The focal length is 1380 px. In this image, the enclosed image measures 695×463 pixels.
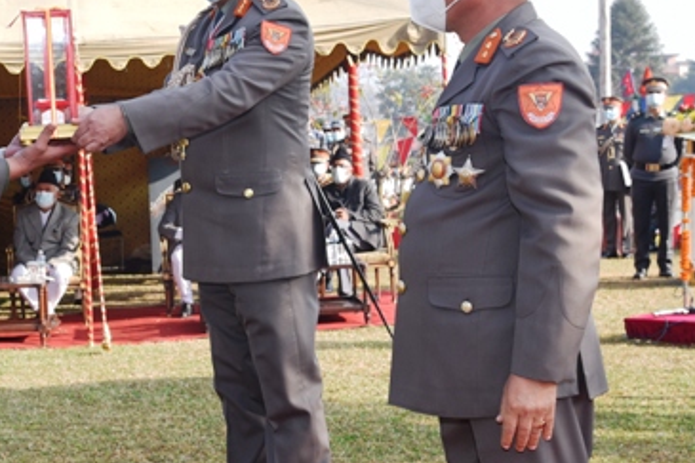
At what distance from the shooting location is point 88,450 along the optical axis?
6117 millimetres

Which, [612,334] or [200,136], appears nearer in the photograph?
[200,136]

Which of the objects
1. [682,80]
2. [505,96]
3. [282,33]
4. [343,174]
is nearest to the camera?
[505,96]

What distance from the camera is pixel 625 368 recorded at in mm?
8259

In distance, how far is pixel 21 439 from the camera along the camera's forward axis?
6.42 m

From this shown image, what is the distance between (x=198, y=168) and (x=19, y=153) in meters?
0.50

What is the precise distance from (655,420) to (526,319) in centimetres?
425

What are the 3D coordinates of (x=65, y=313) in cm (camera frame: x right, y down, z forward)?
(-259, 75, 1247)

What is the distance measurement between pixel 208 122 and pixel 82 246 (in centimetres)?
714

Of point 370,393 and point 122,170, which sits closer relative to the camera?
point 370,393

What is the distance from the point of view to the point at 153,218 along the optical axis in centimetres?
1451

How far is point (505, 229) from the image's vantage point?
2.76 m

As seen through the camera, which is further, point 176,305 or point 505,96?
point 176,305

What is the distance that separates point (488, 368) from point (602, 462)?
10.6 feet

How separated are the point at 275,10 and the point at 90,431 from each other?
338 cm

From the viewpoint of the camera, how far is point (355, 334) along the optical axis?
10246 mm

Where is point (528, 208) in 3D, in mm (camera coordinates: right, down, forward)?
(337, -43, 2656)

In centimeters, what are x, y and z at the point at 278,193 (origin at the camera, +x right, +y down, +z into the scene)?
(-19, -10, 378)

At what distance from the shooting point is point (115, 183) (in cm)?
1557

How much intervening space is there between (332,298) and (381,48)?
2.14 meters

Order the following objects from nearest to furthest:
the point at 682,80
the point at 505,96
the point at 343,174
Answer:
the point at 505,96
the point at 343,174
the point at 682,80

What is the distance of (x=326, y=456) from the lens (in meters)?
3.84

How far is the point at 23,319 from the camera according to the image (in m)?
11.4
